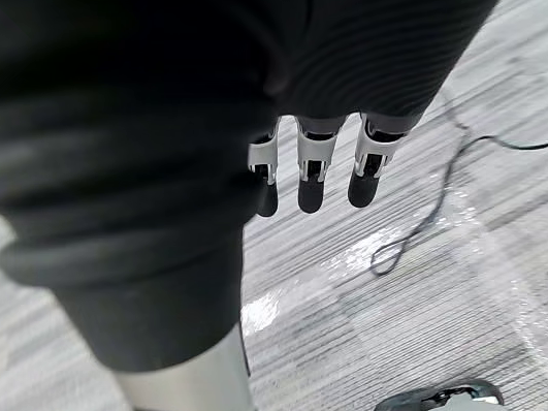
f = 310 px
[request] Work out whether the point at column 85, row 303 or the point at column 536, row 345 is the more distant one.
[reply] the point at column 536, row 345
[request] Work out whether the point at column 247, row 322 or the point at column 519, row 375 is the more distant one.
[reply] the point at column 247, row 322
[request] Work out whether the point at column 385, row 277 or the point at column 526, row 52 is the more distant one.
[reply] the point at column 526, row 52
